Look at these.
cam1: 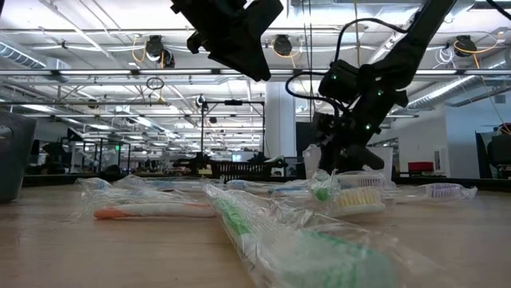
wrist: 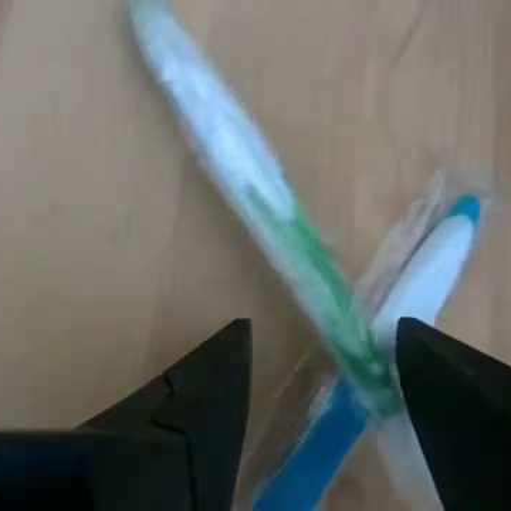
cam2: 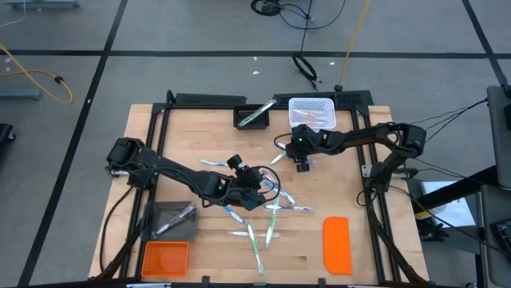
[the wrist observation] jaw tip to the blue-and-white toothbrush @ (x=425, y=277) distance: 3 cm
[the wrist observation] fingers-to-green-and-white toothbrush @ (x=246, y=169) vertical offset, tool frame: Up: 4 cm
